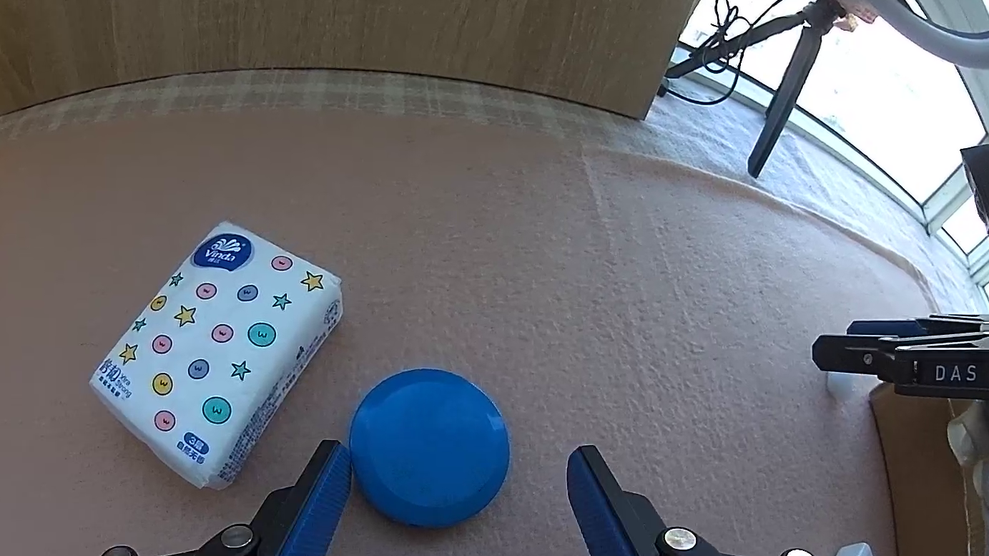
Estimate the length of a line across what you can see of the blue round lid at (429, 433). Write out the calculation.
Physical size ≈ 4.9 cm
Endpoints: (429, 369), (429, 527)
Size in pixels = 527 - 369 = 158 px
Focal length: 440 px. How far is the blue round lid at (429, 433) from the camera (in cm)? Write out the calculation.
Depth = focal length × physical size / size in pixels = 440 × 4.9 / 158 = 13.6 cm
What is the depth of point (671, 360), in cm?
18.0
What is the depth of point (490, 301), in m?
0.17
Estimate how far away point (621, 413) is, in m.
0.16
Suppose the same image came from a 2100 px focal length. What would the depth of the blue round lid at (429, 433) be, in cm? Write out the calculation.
Depth = focal length × physical size / size in pixels = 2100 × 4.9 / 158 = 65.1 cm
